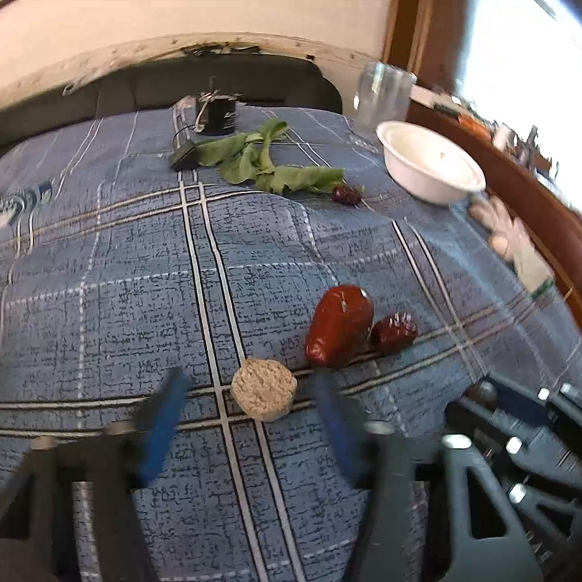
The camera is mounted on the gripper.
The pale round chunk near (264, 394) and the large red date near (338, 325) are 46 mm apart.
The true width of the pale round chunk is 27 mm.
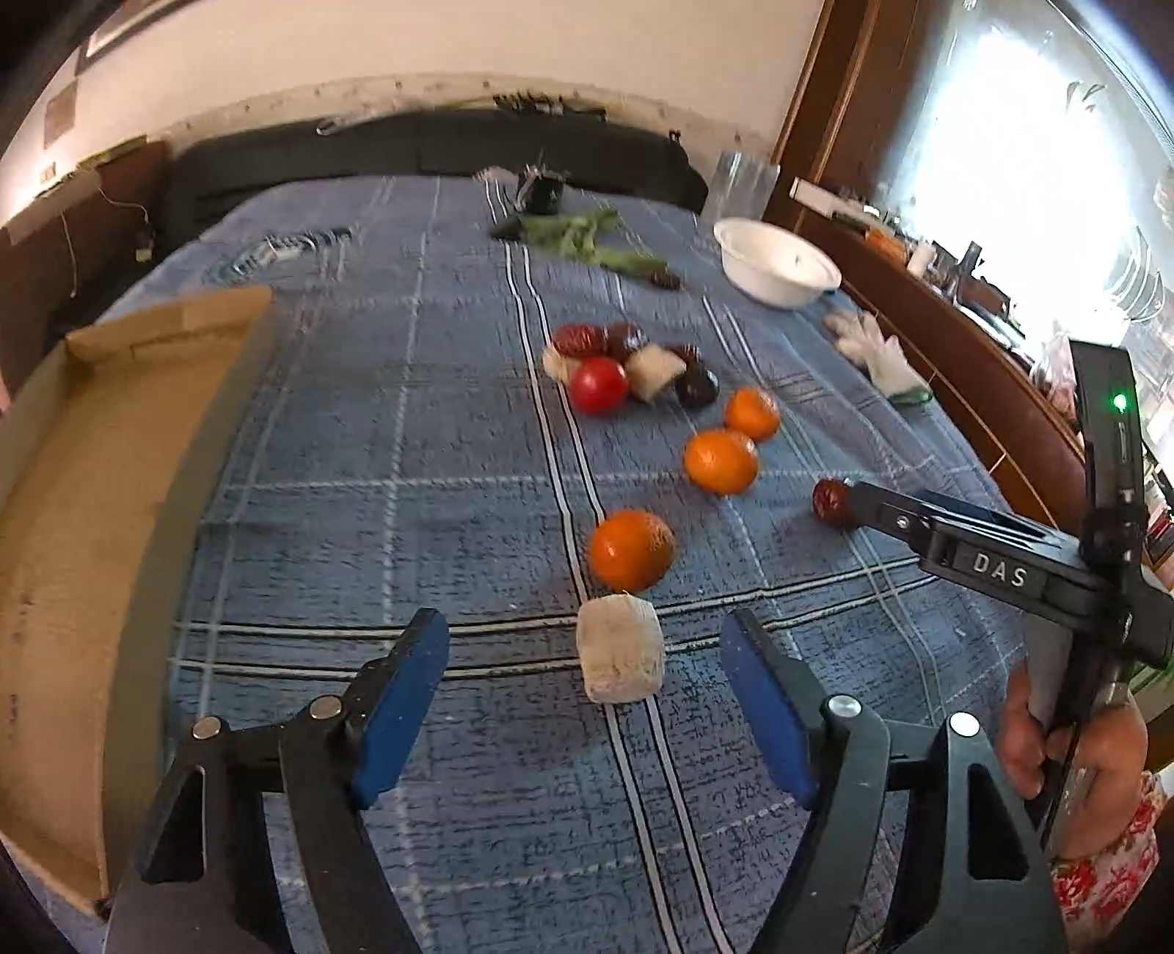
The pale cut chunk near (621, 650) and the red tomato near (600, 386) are 134 mm apart.
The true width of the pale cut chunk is 27 mm.
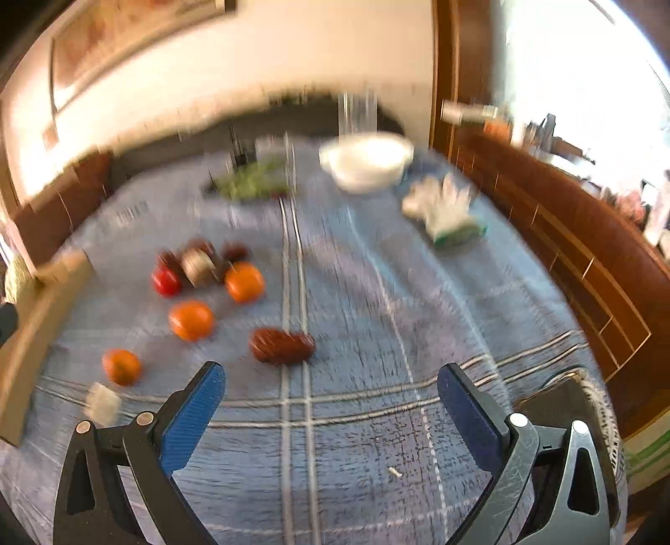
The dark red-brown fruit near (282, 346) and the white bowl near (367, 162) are 371 mm apart.
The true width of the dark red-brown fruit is 24 mm.
